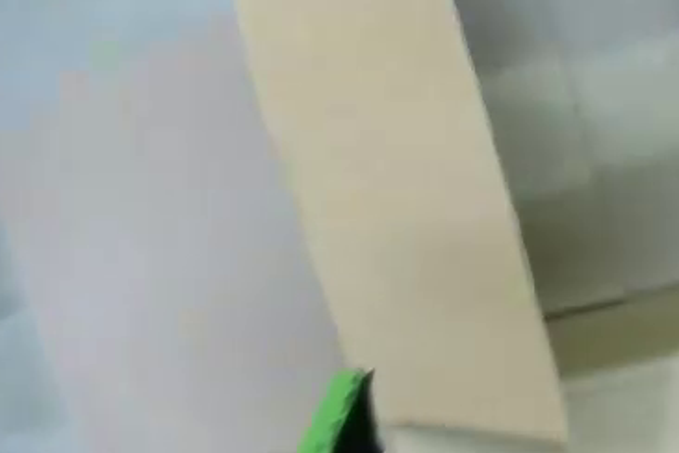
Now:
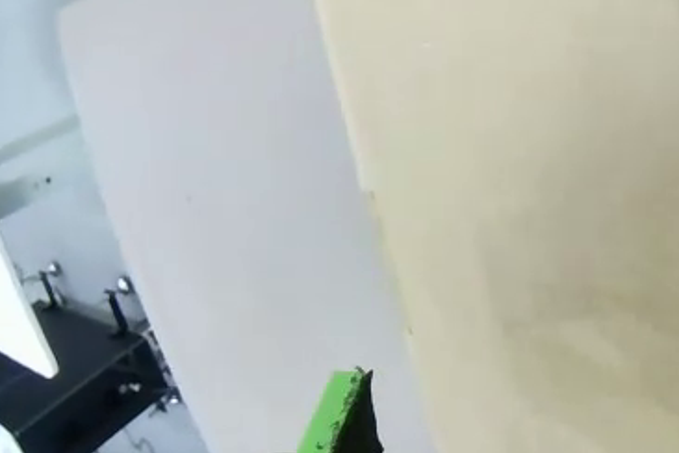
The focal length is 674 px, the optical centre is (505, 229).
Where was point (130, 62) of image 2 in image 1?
[55, 172]
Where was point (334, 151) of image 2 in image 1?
[232, 201]
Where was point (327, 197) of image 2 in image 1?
[227, 242]
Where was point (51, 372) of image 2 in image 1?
out of view
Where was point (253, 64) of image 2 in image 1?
[164, 148]
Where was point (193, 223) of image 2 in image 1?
[111, 303]
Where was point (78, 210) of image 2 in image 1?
out of view
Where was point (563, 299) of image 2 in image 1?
[400, 97]
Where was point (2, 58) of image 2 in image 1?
out of view
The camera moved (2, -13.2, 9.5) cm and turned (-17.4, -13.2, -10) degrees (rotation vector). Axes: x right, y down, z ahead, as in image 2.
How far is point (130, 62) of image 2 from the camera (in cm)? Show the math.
Match in image 1: (55, 172)
Lens distortion: too large to triangulate
Depth ~ 38.3 cm
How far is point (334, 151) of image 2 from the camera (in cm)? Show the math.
Match in image 1: (232, 201)
Lens distortion: too large to triangulate
Depth ~ 32.9 cm
